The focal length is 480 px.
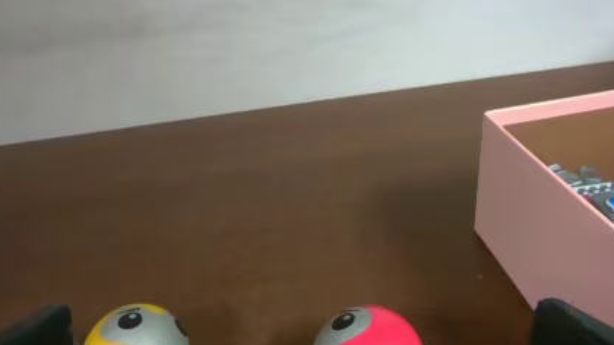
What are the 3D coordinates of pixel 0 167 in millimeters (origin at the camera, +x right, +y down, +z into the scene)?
(-370, -6, 570)

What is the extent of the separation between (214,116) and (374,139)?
227mm

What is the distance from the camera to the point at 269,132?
56.5cm

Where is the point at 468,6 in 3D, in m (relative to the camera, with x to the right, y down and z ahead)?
(0.202, -0.208, 0.585)

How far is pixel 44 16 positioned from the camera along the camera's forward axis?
550 millimetres

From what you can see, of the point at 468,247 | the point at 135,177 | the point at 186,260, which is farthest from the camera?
the point at 135,177

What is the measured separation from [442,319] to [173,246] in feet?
0.735

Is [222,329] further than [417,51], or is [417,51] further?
[417,51]

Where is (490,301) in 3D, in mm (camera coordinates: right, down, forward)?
(121, 85, 314)

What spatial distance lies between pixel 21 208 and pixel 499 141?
455 millimetres

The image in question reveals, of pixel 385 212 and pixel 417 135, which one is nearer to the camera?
pixel 385 212

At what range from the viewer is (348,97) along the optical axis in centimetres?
62.9

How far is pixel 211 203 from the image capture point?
45.0 centimetres

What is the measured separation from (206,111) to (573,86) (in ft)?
1.521

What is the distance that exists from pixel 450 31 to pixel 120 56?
0.415 meters

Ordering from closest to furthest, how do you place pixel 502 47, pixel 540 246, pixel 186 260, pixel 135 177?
1. pixel 540 246
2. pixel 186 260
3. pixel 135 177
4. pixel 502 47

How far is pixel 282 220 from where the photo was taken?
0.417 metres

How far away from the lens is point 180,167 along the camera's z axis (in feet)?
1.702

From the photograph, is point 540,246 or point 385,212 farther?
point 385,212

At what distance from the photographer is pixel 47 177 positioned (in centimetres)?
53.5

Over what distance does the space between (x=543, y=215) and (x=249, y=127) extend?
0.377m

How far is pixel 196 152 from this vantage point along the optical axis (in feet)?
1.778

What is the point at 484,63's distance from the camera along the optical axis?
62.5 cm
